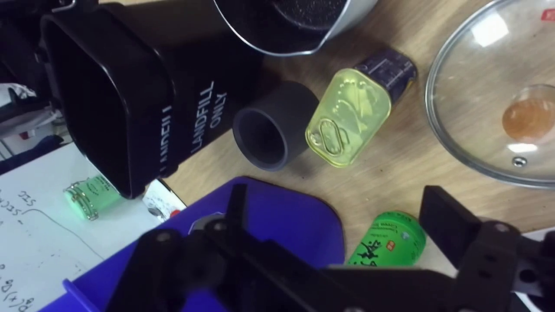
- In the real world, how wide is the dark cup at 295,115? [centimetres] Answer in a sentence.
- For the dark cup at 295,115, the width is 8.0 cm.
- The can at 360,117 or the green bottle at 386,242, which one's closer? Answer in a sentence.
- From the camera's viewpoint, the closer of the green bottle at 386,242 and the can at 360,117 is the can.
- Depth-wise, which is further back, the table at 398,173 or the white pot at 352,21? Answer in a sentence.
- In terms of distance to the camera, between the table at 398,173 and the white pot at 352,21 the larger belongs to the table.
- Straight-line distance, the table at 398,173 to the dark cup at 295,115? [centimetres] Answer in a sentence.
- The distance from the table at 398,173 to the dark cup at 295,115 is 13.7 cm.
